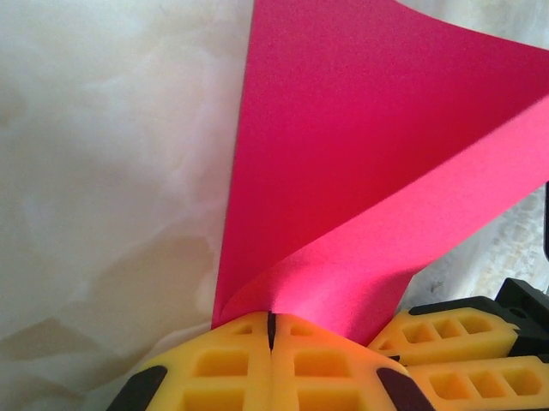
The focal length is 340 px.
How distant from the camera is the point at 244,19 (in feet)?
0.21

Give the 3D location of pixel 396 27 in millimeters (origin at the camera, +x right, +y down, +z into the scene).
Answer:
(32, -45, 83)

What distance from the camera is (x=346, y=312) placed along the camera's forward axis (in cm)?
11.8

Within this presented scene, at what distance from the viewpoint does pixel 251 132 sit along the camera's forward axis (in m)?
0.07

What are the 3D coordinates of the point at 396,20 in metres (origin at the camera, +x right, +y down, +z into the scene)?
(0.032, -0.046, 0.082)

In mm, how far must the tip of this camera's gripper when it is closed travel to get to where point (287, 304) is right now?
9

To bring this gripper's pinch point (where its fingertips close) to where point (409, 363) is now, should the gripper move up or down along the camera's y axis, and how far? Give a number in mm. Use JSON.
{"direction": "down", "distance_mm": 25}

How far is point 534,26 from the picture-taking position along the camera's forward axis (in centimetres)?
16.3

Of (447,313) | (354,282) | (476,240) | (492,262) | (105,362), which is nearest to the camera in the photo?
(105,362)

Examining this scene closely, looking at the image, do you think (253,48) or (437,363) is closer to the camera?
(253,48)

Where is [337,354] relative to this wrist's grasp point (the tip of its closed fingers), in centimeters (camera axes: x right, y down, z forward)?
(1.4, -0.3, -2.3)

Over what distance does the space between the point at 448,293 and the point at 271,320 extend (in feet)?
0.50

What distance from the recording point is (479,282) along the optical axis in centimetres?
23.7

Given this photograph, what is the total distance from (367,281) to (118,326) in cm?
7.9

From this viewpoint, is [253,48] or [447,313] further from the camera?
[447,313]

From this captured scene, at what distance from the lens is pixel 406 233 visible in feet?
0.35

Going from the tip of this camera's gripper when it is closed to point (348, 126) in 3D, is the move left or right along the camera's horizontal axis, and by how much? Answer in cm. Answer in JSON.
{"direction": "right", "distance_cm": 1.8}

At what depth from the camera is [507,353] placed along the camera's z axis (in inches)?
5.02

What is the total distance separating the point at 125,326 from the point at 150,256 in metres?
0.01

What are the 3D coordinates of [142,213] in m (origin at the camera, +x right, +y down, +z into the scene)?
(-0.023, 0.001, 0.063)

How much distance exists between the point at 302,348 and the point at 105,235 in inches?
1.79

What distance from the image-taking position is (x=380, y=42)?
81 mm

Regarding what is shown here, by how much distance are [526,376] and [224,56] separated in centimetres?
13.5

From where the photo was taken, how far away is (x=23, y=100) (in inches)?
1.83

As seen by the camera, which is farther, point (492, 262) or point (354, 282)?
point (492, 262)

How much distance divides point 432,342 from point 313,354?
81mm

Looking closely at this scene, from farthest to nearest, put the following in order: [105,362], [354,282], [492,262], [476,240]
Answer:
1. [492,262]
2. [476,240]
3. [354,282]
4. [105,362]
